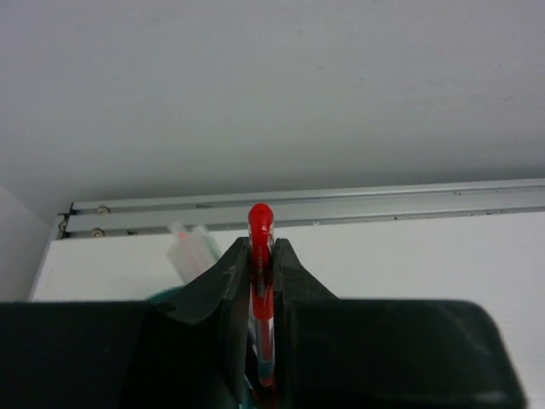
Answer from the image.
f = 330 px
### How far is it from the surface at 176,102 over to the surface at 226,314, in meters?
roughly 0.28 m

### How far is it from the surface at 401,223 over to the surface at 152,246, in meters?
roughly 0.26 m

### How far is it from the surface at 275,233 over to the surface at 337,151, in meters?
roughly 0.12 m

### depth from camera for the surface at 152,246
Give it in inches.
Estimated at 13 in.

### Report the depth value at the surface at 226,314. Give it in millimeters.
76 mm.

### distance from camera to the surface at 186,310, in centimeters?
7 cm or so.

